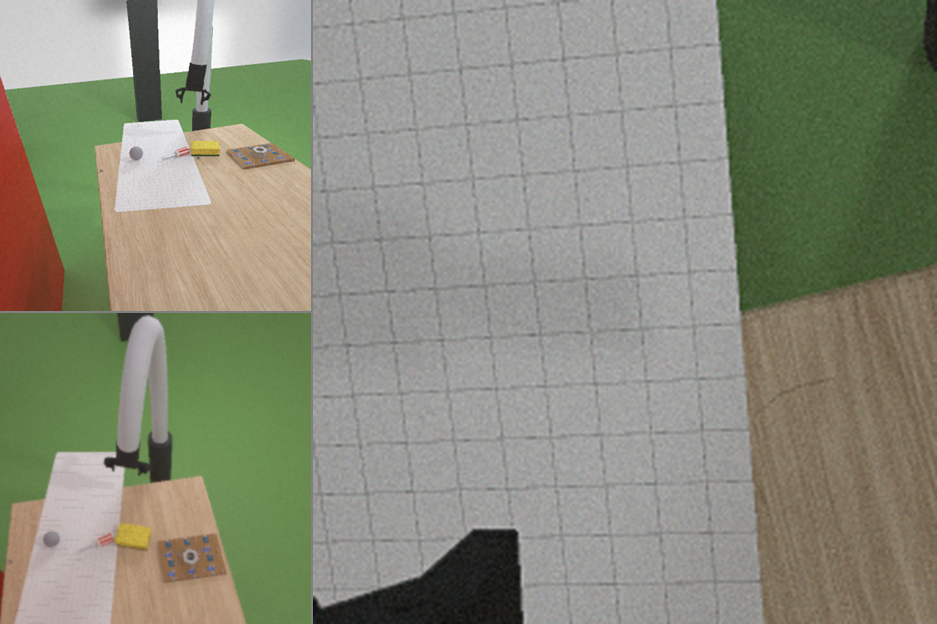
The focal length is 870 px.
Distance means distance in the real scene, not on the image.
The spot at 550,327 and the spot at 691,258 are 0.05 meters apart.
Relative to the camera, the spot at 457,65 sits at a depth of 0.26 meters.
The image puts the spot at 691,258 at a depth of 0.25 meters.
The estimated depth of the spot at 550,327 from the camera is 0.26 meters.
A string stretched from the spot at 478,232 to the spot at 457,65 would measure 0.05 meters.
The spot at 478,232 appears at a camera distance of 0.27 meters.
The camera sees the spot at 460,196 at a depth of 0.27 meters.
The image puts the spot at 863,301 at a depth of 0.24 meters.
